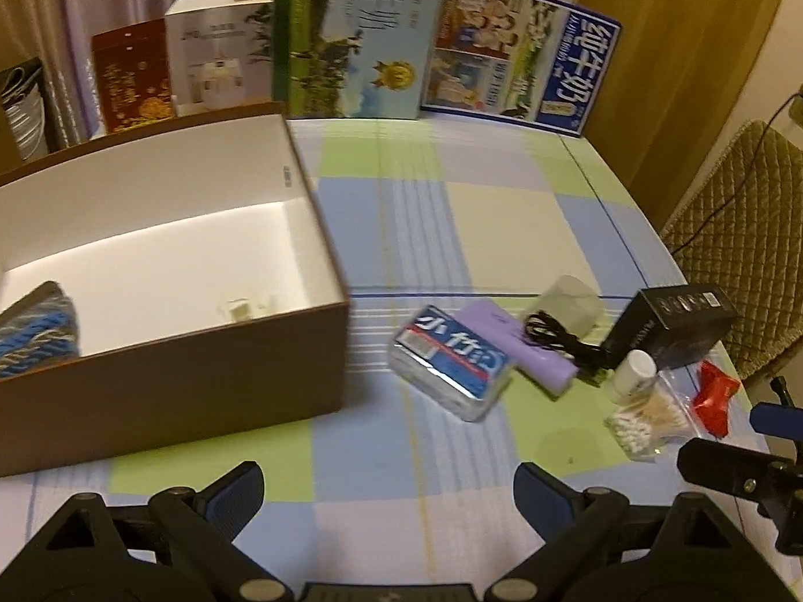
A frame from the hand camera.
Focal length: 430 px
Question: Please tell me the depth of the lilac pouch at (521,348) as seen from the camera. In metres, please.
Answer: 0.324

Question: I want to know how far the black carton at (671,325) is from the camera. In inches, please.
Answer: 11.1

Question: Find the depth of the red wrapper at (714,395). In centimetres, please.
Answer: 32.1

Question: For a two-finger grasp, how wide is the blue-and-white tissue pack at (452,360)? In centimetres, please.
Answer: 5.8

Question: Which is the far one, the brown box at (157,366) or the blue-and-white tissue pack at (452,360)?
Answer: blue-and-white tissue pack

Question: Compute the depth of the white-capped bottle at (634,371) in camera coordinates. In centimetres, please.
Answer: 29.7

